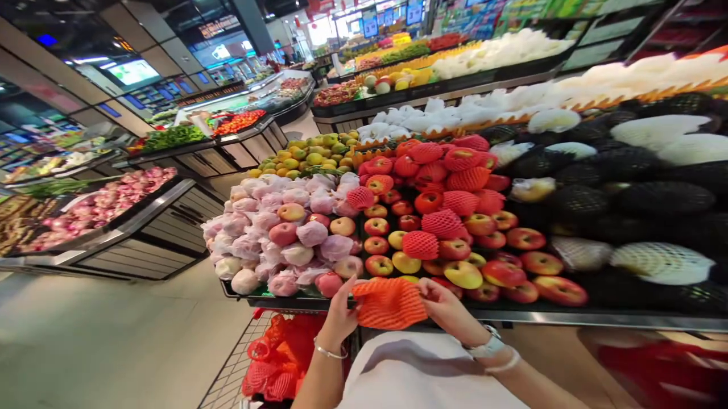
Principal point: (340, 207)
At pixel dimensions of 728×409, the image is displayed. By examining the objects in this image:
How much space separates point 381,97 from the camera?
6.924 ft

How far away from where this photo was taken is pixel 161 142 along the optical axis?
310.6 centimetres

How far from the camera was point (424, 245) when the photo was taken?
397 mm

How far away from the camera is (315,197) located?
63.8 centimetres

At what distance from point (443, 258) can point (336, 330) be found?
29.5 centimetres

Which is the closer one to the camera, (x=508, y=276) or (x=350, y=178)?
(x=508, y=276)

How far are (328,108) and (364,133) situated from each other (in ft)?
5.40

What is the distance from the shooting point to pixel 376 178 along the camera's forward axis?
57.0 centimetres

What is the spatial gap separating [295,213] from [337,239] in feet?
0.59

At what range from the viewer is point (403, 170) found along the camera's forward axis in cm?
58.7

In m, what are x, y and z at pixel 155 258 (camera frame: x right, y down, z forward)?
(-1.809, 0.662, 1.750)

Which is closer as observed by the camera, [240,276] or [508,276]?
[508,276]

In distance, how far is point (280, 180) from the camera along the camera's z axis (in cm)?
80.0

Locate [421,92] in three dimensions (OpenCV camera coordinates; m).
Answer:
(0.884, -1.647, 1.943)

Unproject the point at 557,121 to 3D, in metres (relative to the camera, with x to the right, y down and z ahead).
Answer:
(0.594, -0.311, 0.488)

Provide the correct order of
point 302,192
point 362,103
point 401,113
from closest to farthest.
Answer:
point 302,192
point 401,113
point 362,103

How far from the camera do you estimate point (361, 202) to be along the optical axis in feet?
1.77

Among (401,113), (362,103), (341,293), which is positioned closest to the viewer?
(341,293)

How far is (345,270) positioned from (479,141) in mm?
643

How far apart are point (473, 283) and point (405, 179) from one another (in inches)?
17.12

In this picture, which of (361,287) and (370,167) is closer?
(361,287)

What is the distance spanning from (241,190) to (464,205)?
32.34 inches

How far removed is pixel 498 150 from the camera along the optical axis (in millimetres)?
505
